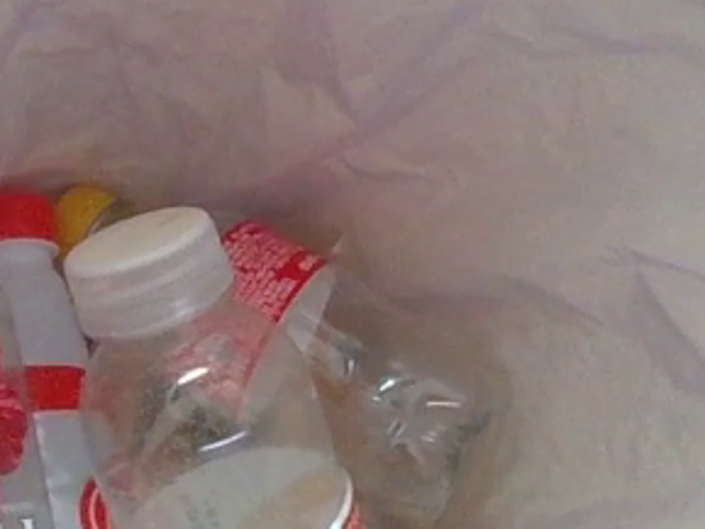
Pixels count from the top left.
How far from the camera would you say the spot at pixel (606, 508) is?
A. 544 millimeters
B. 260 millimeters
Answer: B
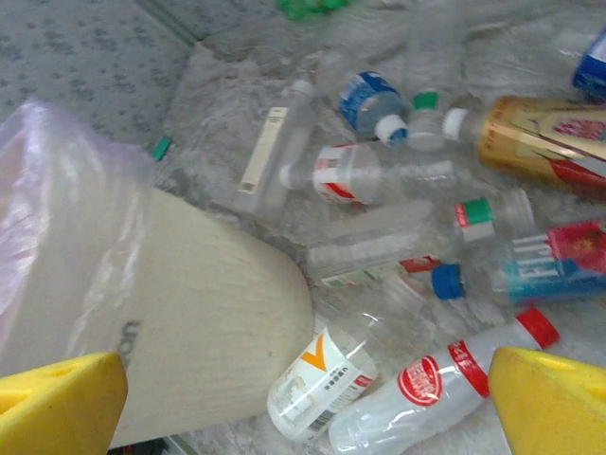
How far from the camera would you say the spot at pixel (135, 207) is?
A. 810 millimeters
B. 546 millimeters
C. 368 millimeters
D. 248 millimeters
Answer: D
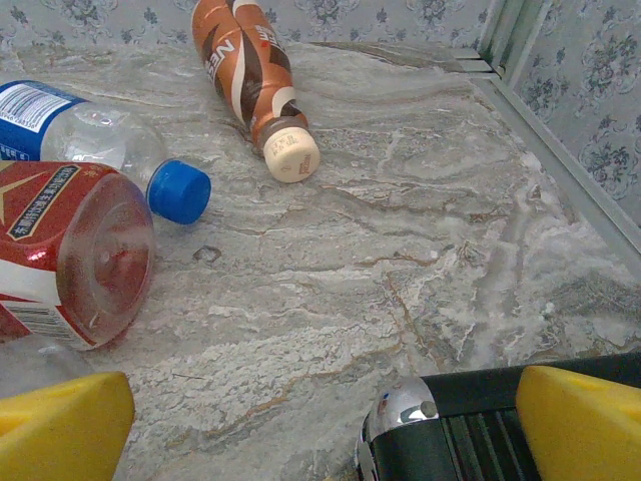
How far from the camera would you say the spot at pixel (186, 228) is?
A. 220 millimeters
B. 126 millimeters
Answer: A
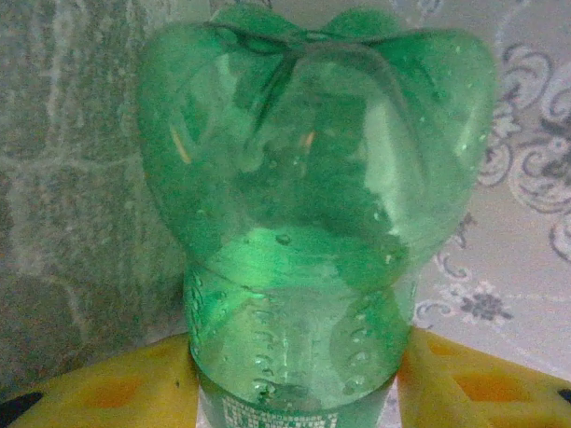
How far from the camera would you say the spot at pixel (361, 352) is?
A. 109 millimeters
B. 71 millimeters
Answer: B
